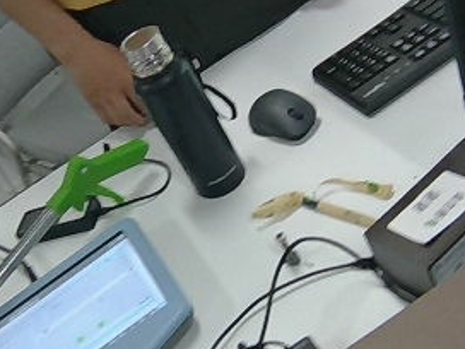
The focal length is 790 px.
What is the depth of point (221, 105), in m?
1.14
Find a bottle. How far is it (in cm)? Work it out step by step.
Pixel: (166, 81)
Edge pixels: (136, 32), (230, 189)
Apparent size = √((230 - 136)² + (189 - 32)²) = 183 px
True size ≈ 22.7 cm
Distance from the camera = focal length × true size / apparent size = 790 × 22.7 / 183 = 98.0 cm
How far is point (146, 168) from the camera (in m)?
1.11
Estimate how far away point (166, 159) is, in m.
1.11
